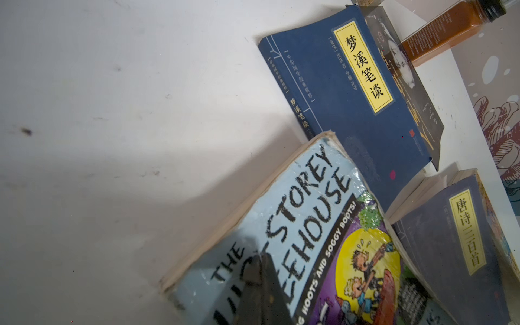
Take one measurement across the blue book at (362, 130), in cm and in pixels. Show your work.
Actual span ~ 19.0 cm
Opposite edges: (307, 25), (397, 194)
Span in pixels = sqrt((397 - 307)**2 + (194 - 25)**2) = 191 px
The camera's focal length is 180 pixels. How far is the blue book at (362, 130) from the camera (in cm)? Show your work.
Depth = focal length * actual span / span in pixels = 180 * 19.0 / 191 = 17.9 cm
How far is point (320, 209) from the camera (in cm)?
11.8
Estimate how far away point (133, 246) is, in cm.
9.1
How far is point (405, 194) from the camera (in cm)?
21.3
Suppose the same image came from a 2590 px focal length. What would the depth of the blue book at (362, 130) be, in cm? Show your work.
Depth = focal length * actual span / span in pixels = 2590 * 19.0 / 191 = 257.6 cm
